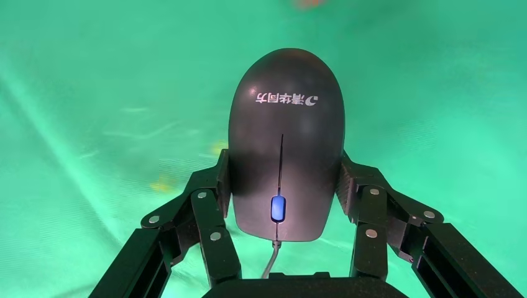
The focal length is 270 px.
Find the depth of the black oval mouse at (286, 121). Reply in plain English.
The distance from the camera to the black oval mouse at (286, 121) comes out to 13 centimeters.
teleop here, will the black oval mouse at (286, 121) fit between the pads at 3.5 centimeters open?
No
